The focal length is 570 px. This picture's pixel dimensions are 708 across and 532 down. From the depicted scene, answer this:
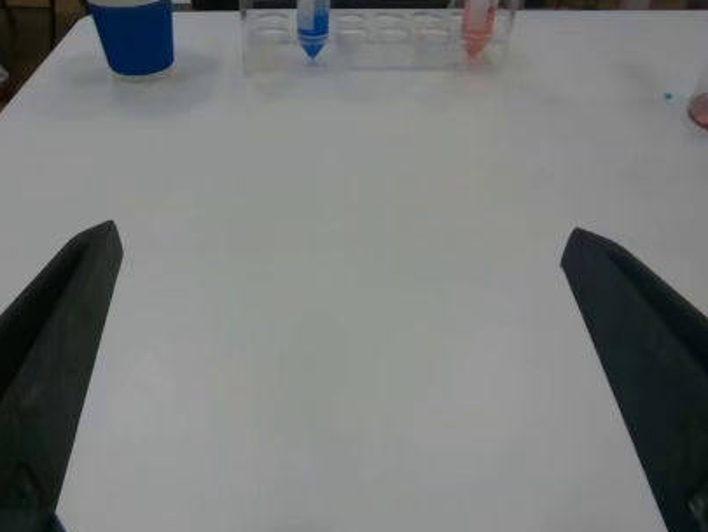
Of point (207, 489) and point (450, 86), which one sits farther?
point (450, 86)

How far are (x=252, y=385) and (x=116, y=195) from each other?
0.597ft

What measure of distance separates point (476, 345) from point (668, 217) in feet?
0.589

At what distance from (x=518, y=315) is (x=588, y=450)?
0.254ft

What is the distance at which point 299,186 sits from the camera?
1.251 ft

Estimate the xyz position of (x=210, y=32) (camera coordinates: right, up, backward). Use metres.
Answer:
(-0.148, 0.241, -0.569)

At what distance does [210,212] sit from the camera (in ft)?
1.160

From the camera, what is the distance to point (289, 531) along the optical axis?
21.4 cm

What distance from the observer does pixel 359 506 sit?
0.734 feet

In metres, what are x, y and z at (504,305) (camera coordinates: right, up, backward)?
(0.079, -0.021, -0.312)

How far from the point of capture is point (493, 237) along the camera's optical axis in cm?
35.4

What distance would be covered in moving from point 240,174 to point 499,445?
24.3 cm

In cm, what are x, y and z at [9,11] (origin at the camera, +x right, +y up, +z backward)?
(-160.8, 119.2, -246.1)

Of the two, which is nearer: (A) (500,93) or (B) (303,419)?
(B) (303,419)

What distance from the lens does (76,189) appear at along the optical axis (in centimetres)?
36.2

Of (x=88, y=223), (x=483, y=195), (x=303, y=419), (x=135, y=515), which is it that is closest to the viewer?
(x=135, y=515)

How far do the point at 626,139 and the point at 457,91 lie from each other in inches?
5.41

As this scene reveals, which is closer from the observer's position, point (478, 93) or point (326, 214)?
point (326, 214)

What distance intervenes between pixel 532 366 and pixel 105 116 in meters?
0.365

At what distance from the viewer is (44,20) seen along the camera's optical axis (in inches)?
98.26

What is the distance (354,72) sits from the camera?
51.6 centimetres

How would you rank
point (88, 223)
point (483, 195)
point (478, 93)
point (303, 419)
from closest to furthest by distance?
1. point (303, 419)
2. point (88, 223)
3. point (483, 195)
4. point (478, 93)

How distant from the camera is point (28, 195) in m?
0.355
